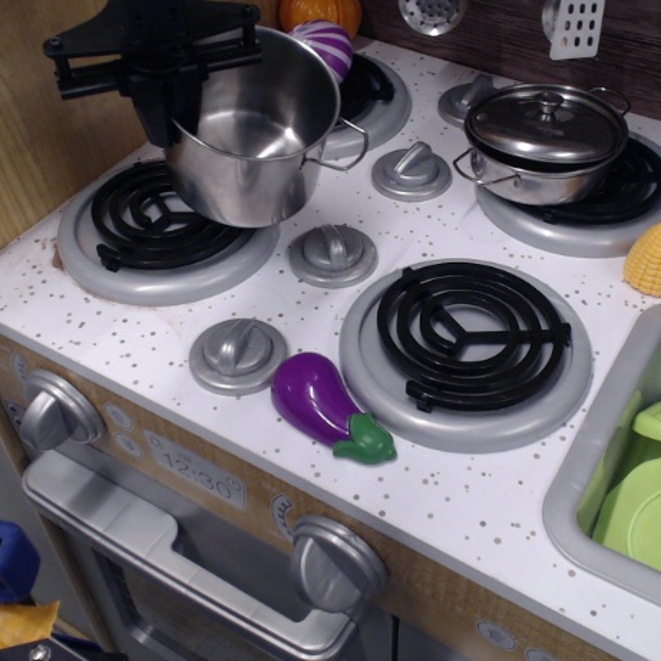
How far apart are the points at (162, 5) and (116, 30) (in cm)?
3.3
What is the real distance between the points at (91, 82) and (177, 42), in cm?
4.7
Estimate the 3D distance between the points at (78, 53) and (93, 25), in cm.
2.0
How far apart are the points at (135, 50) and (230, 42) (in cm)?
5.2
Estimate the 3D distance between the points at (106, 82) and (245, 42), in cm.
7.1
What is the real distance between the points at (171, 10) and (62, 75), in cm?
6.3
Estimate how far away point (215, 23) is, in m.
0.419
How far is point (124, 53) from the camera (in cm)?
40.7
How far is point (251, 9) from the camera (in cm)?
42.6
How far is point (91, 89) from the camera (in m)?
0.423
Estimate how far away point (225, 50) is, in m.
0.435
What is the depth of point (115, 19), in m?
0.416
